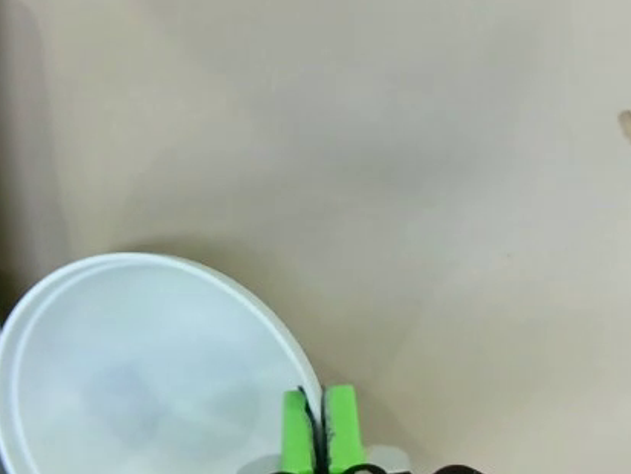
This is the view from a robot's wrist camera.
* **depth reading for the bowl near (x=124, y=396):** 16 centimeters
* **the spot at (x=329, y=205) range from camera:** 18 centimeters
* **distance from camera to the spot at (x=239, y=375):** 16 centimeters
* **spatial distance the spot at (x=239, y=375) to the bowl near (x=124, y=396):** 4 centimeters
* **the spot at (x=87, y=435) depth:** 16 centimeters
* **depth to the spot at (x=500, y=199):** 19 centimeters
